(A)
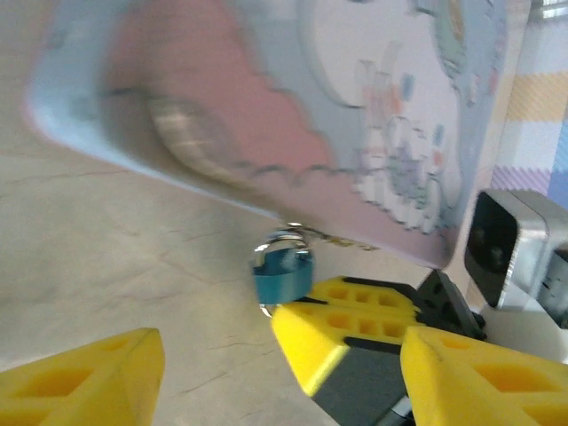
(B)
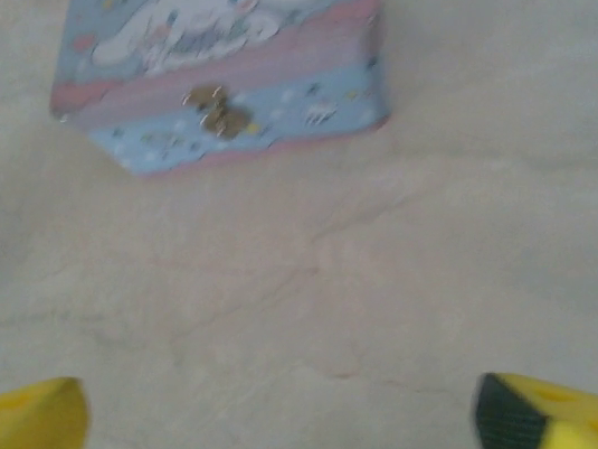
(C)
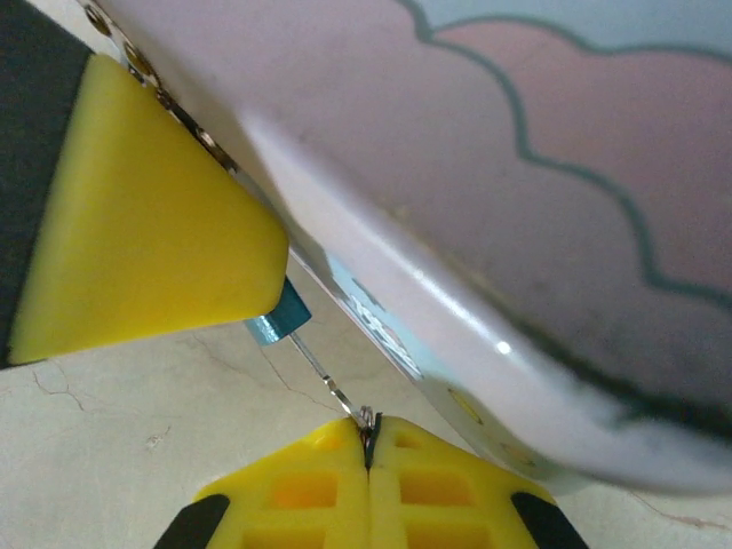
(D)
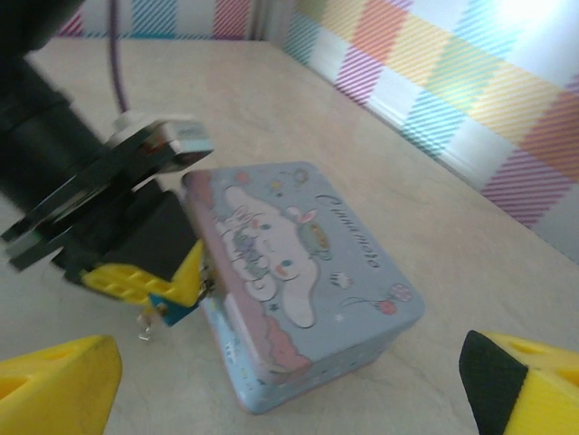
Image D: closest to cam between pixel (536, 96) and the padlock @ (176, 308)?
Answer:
the padlock @ (176, 308)
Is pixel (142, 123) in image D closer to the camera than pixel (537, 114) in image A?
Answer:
yep
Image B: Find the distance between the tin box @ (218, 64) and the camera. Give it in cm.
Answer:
20.0 centimeters
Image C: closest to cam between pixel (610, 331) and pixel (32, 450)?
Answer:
pixel (610, 331)
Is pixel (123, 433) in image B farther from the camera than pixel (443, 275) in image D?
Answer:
nope
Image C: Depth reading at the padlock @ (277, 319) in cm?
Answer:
8.2 centimeters
